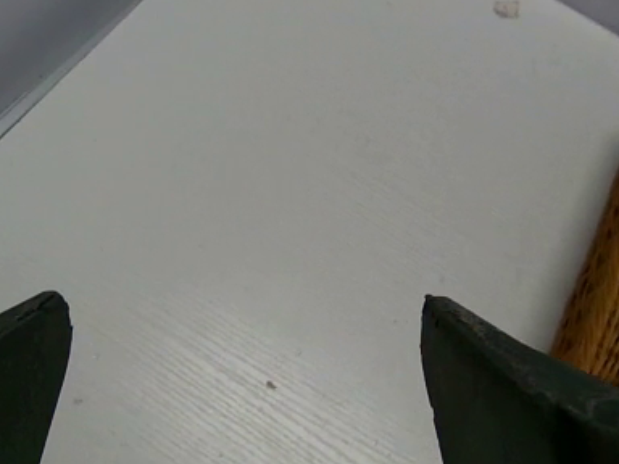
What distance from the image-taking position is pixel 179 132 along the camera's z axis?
18.65 inches

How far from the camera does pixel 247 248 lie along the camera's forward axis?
44.6 cm

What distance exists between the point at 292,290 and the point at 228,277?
1.80 inches

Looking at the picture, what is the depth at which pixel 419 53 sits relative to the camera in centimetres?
57.0

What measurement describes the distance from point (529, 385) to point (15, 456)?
3.61 inches

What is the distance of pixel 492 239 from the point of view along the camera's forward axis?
502mm

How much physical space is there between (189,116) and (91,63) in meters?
0.088

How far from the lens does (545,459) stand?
0.084 m

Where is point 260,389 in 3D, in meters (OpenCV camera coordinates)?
(-0.032, 0.101, 0.405)

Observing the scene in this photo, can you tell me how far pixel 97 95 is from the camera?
47.0cm

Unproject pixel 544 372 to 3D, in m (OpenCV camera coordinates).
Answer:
(0.035, 0.021, 0.097)

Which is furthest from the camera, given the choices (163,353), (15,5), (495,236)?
(495,236)

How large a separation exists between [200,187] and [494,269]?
0.753 ft

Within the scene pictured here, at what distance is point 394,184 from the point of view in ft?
1.645

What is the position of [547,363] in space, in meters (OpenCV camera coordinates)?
(0.037, 0.021, 0.102)

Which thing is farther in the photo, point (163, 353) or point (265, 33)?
point (265, 33)

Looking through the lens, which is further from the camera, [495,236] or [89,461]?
[495,236]

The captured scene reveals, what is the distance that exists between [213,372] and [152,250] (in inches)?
3.69

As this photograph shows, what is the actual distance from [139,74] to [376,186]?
204 millimetres

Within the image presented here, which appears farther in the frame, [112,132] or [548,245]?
[548,245]

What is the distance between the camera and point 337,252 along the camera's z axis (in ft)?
1.518

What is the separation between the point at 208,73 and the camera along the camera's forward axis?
1.655 ft

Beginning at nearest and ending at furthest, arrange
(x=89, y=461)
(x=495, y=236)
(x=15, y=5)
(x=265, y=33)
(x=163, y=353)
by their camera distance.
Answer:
(x=89, y=461) → (x=163, y=353) → (x=15, y=5) → (x=495, y=236) → (x=265, y=33)
